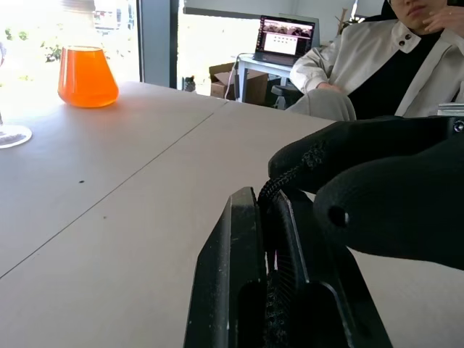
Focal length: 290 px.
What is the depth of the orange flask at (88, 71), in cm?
48.7
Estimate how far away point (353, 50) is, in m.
1.003
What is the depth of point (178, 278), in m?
0.217
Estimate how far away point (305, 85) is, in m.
1.005
